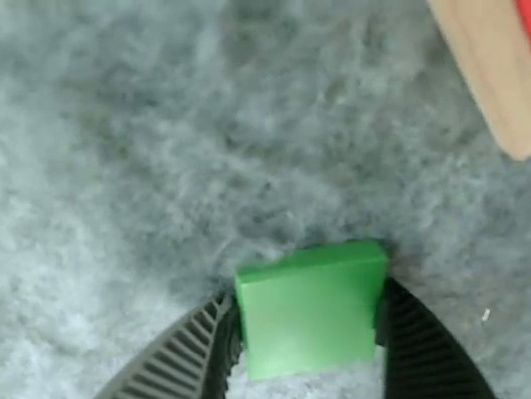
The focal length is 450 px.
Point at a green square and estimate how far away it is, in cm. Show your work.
Position in the image: (311, 309)
Edge pixels: (242, 320), (381, 298)
Size in the image = sqrt((381 - 242)**2 + (320 - 298)**2) = 141 px
Real size ~ 3.6 cm
Distance = focal length * real size / size in the image = 450 * 3.6 / 141 = 11.5 cm
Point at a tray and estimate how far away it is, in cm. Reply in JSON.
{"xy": [497, 80], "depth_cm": 8.4}
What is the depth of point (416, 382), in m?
0.09
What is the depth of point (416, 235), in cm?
11.3
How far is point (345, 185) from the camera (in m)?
0.10
